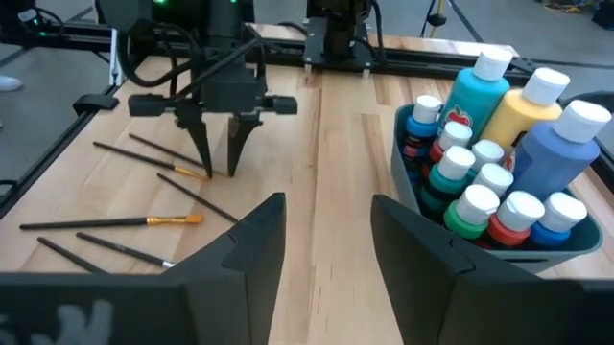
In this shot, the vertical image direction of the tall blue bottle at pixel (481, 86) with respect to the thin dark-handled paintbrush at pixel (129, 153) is up.
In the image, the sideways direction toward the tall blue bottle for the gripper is right.
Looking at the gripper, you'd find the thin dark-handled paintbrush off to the left in this shot.
